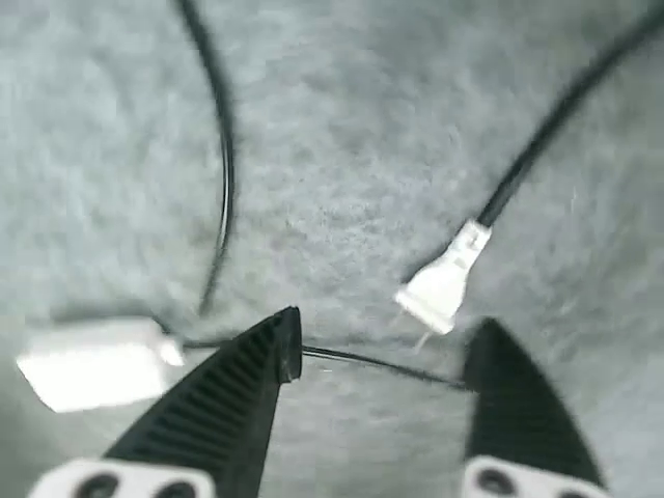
Operator: How far into the scene is the surface at (x=559, y=108), counting from the camera? Answer in centimetres. Reply in plain English.
Robot: The distance between the lens and the surface at (x=559, y=108) is 14.8 centimetres.
Operator: ok so the surface at (x=100, y=298) and the surface at (x=385, y=459), which one is further away from the camera in this shot
Reply in plain English.
Robot: Depth comparison of the surface at (x=100, y=298) and the surface at (x=385, y=459): the farther is the surface at (x=385, y=459).
Operator: Is the surface at (x=162, y=378) nearer to the point the photo was taken from than the surface at (x=361, y=127)? (yes/no)
Robot: no
Operator: Depth estimate for the surface at (x=473, y=473), please. Answer in centimetres. Reply in plain English.
Robot: The camera sees the surface at (x=473, y=473) at a depth of 7.6 centimetres.
Operator: Straight-line distance, the surface at (x=385, y=459) to the surface at (x=100, y=298)? Answer in centimetres. Reply in plain English.
Robot: In the real scene, the surface at (x=385, y=459) and the surface at (x=100, y=298) are separated by 15.7 centimetres, point to point.
